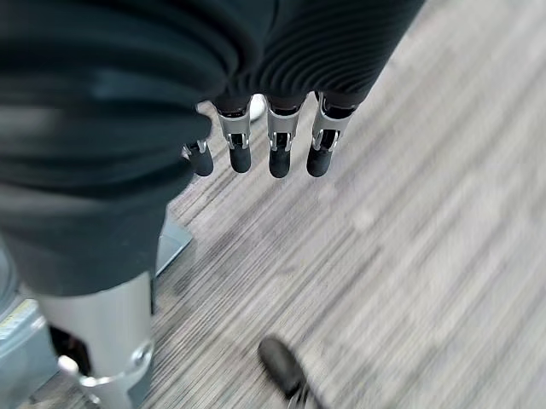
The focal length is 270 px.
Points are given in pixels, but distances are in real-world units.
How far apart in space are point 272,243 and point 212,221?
15.5 centimetres

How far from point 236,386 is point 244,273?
21.6cm

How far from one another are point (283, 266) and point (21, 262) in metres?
0.548

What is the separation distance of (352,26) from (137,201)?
2.88 inches

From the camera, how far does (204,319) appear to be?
22.52 inches

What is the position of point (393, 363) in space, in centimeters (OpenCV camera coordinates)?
(24.6, 26.9, 50.5)

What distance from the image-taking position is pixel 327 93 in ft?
0.357

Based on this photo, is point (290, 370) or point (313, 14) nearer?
point (313, 14)

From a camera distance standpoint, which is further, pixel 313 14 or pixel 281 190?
pixel 281 190

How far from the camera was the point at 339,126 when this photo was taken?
143 mm

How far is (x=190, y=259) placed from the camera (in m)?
0.619

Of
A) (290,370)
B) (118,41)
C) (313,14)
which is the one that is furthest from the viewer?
(290,370)

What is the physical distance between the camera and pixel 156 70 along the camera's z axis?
0.045 metres

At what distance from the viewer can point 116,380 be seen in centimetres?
5.8

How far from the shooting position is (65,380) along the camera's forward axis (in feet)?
1.888

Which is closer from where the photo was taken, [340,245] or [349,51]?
[349,51]

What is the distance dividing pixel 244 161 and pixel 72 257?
146 mm

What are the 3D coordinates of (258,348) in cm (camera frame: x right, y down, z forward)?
(-0.7, 25.6, 53.4)

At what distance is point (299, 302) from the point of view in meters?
0.552

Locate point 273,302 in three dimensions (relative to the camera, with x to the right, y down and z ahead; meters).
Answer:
(0.025, 0.175, 0.559)

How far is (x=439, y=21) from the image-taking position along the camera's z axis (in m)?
0.702

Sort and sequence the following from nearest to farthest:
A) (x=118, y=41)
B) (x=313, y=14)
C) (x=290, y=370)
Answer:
(x=118, y=41) < (x=313, y=14) < (x=290, y=370)

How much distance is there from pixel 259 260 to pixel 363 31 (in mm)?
536
